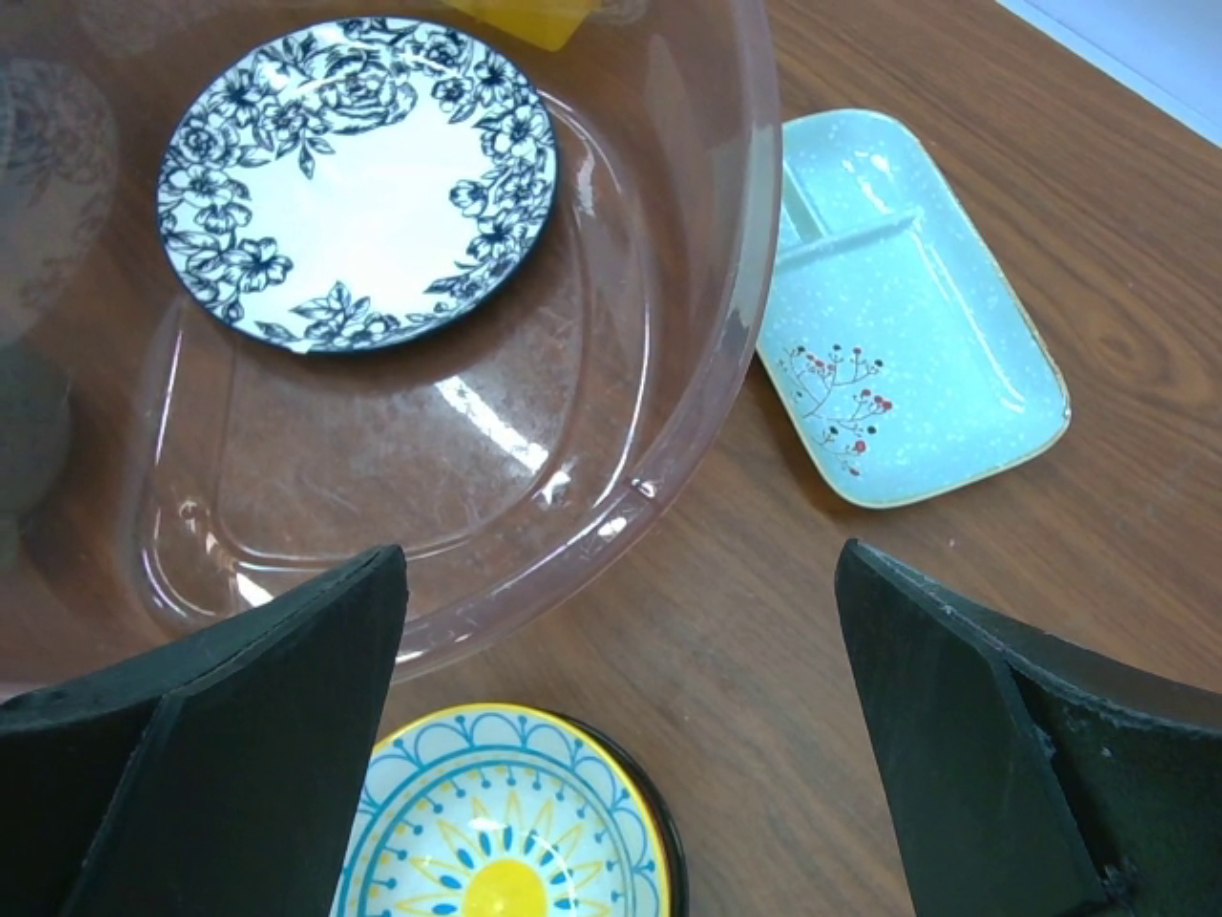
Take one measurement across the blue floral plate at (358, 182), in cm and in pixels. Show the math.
Physical size ~ 21.3 cm
Edge pixels: (159, 206), (555, 162)
Apparent size = sqrt((555 - 159)**2 + (206 - 162)**2) = 398 px
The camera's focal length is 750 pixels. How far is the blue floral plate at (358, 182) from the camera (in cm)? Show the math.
Depth = focal length * physical size / apparent size = 750 * 21.3 / 398 = 40.1 cm
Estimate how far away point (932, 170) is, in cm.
40.1
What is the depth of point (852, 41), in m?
0.46
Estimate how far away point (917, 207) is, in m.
0.40
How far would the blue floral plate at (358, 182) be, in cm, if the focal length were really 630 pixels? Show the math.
Depth = focal length * physical size / apparent size = 630 * 21.3 / 398 = 33.7 cm
